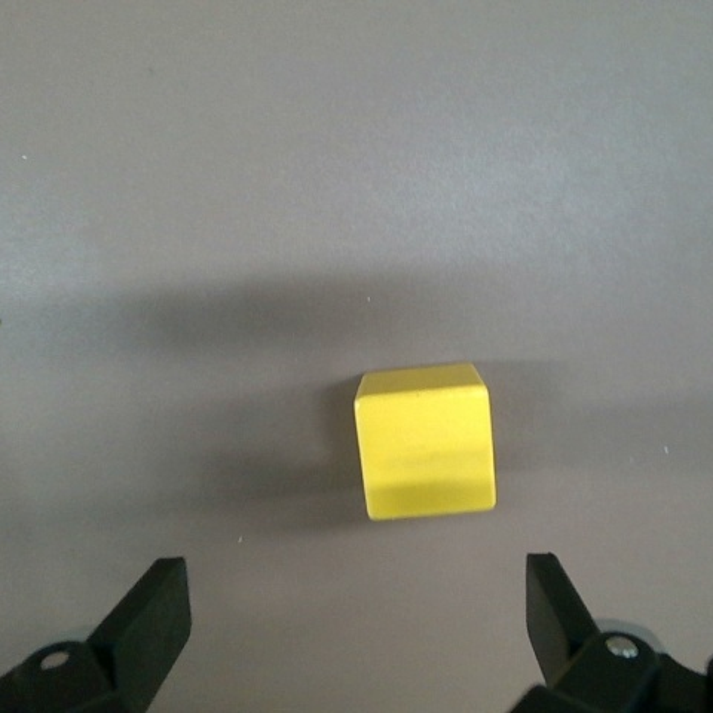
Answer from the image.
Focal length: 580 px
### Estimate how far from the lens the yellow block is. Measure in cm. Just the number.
20.9

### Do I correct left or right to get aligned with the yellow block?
right

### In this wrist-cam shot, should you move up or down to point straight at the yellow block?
up

